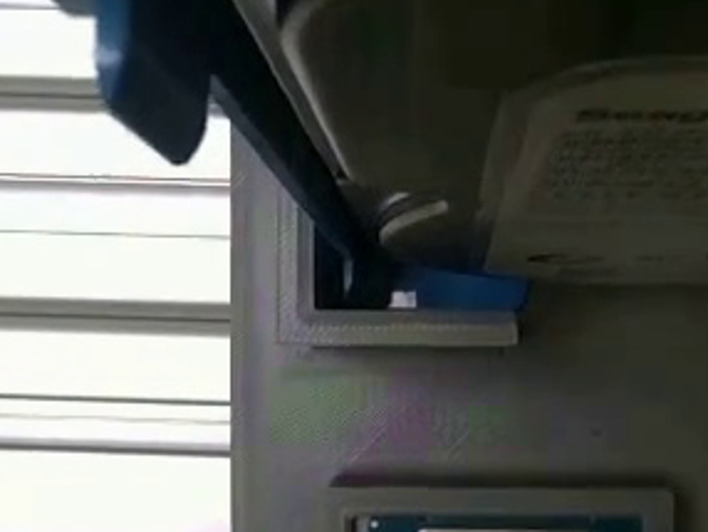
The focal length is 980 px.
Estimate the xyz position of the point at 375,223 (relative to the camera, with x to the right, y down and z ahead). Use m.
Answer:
(0.003, -0.005, 0.111)

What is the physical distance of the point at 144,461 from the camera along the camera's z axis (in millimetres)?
179

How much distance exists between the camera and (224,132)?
0.182 metres

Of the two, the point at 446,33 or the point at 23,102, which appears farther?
the point at 23,102

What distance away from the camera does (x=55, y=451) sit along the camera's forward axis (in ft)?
0.594

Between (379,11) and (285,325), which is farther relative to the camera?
(285,325)

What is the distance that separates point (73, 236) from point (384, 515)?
3.04 inches

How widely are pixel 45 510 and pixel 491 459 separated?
0.083 meters

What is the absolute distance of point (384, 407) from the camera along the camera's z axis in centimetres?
16.8

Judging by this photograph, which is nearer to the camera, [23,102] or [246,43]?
[246,43]

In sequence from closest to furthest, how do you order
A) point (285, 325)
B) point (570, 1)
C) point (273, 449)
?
point (570, 1)
point (285, 325)
point (273, 449)

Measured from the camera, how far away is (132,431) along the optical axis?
180 millimetres

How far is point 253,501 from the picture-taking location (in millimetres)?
169

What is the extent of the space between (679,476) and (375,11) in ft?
0.457

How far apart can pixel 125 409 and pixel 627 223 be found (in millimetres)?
114

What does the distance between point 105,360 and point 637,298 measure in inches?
3.79

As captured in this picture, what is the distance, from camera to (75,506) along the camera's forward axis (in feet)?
0.590

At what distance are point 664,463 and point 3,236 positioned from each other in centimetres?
12.6

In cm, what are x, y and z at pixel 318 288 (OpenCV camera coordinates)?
(-0.5, 0.3, 13.5)

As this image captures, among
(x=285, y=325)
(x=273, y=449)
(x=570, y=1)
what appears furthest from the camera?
(x=273, y=449)

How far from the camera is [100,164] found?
18.4 centimetres

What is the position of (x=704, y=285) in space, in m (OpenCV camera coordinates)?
(0.059, 0.003, 0.161)

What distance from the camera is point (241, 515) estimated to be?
0.556ft
